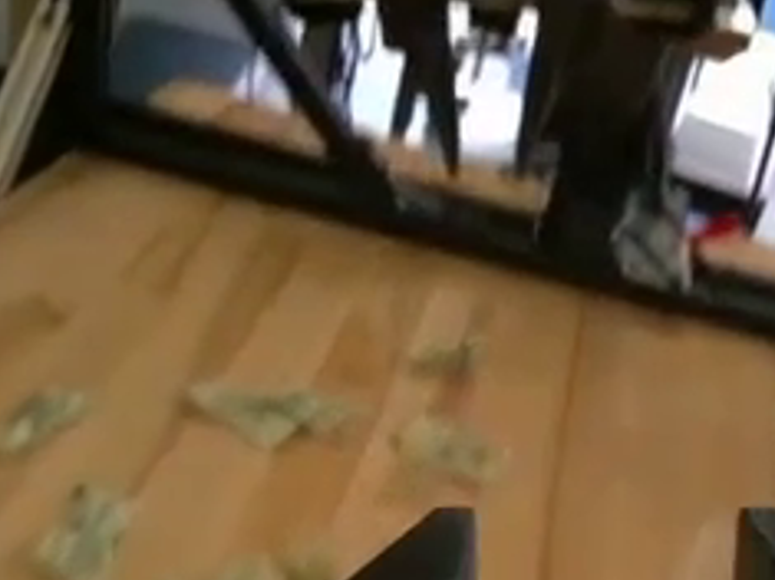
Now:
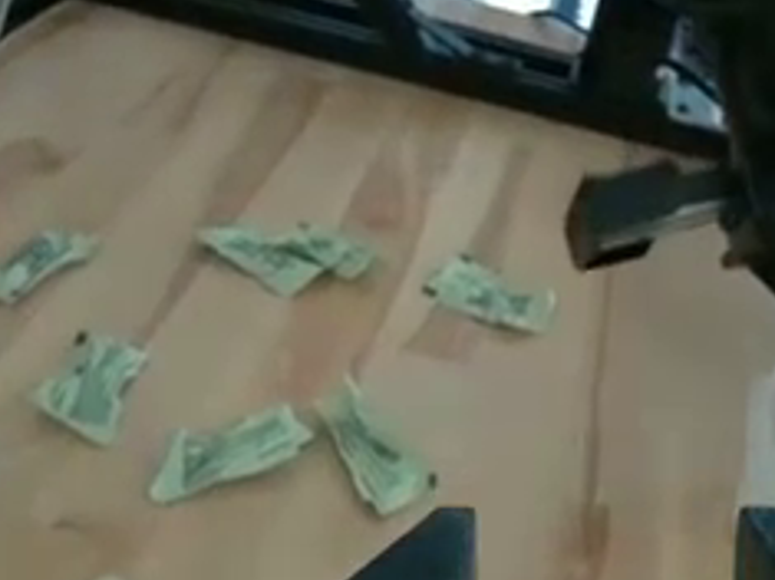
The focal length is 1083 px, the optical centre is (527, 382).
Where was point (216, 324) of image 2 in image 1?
[200, 476]
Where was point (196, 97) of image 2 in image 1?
[187, 252]
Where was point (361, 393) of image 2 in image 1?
[332, 545]
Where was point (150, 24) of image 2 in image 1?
[146, 180]
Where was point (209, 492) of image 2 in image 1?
out of view
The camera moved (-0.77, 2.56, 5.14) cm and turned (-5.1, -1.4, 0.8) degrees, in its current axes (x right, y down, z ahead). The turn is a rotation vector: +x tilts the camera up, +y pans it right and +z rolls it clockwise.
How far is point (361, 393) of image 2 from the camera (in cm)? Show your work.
Same point in image 1: (332, 545)
Lens distortion: small
Corrected for the turn = (332, 545) rotated by (5.1, 1.4, -0.8) degrees = (363, 449)
Parallax in y = 449 - 393 = 56 px
Pixels from centre = 449 - 382 = 67 px
Depth = (focal length * move down - pixels from centre * move ahead) / parallax = (1083 * 2.56 - 67 * 5.14) / 56 = (2772.48 - 344.38) / 56 = 2428.1 / 56 = 43.4 cm
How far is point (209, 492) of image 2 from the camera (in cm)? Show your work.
Same point in image 1: out of view, so can't triangulate
Depth by eye: about 38.3 cm
